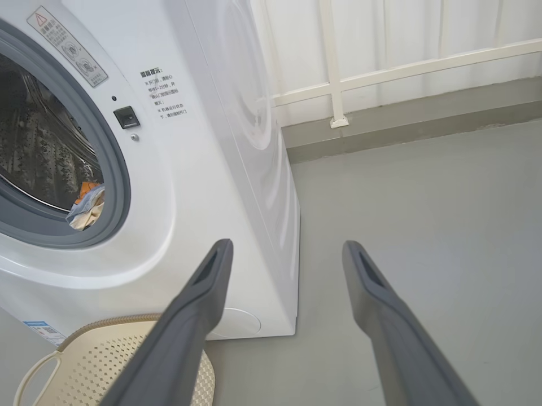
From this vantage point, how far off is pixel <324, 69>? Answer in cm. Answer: Estimated at 92.8 centimetres.
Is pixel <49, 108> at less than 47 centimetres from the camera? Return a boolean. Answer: false
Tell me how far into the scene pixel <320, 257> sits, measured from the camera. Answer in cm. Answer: Somewhere near 63.5 centimetres.
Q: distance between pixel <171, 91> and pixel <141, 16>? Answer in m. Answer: Just about 0.062 metres.
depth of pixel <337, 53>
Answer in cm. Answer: Pixel <337, 53> sits about 90.3 centimetres away.
